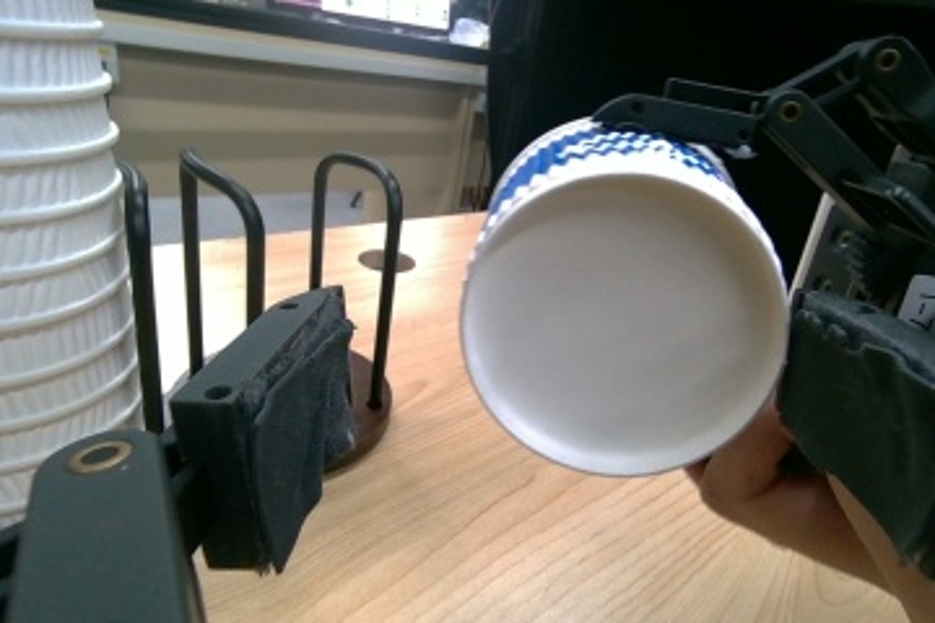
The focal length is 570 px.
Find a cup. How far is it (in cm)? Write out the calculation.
Position in the image: (624, 305)
Opposite edges: (468, 269), (785, 339)
Apparent size = √((785 - 468)² + (339 - 269)²) = 325 px
Physical size ≈ 5.4 cm
Depth = focal length × physical size / apparent size = 570 × 5.4 / 325 = 9.5 cm
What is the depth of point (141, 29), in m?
1.21
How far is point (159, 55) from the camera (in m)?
1.26
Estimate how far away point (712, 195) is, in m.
0.09
